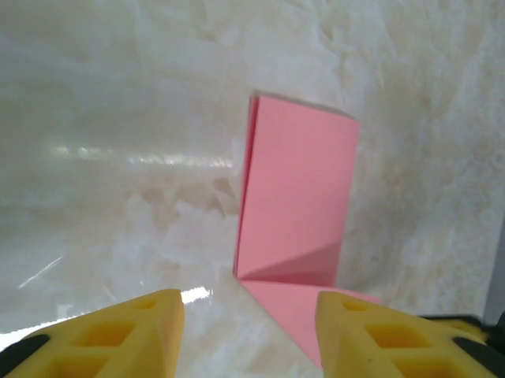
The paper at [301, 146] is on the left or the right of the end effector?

right

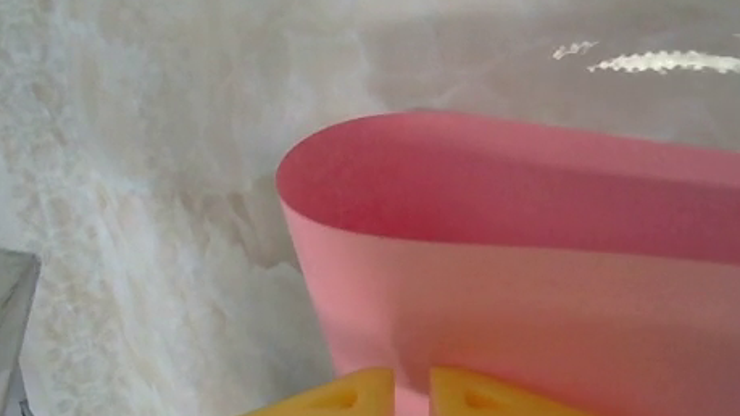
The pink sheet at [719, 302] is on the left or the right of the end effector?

right

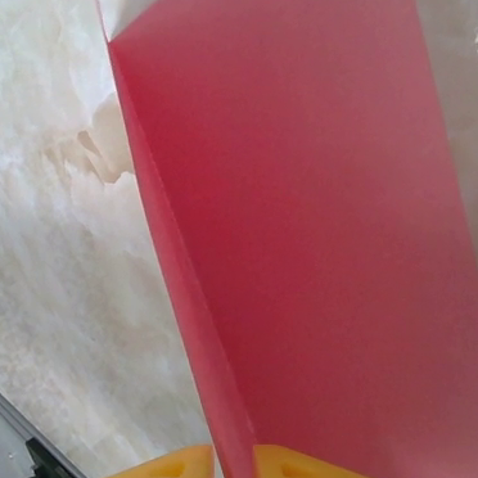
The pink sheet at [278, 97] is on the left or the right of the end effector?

right

